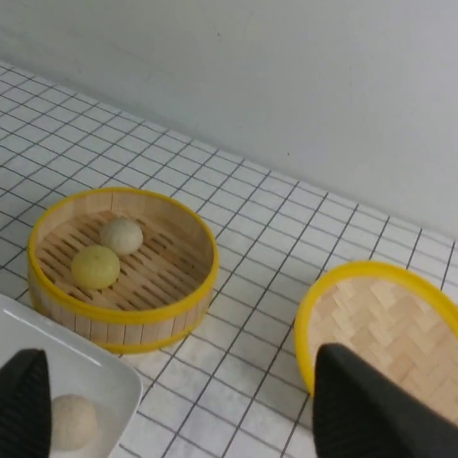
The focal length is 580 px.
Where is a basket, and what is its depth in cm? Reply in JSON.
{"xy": [137, 315], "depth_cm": 59.6}
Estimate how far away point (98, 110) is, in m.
1.043
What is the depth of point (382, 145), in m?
0.820
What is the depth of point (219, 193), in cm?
88.7
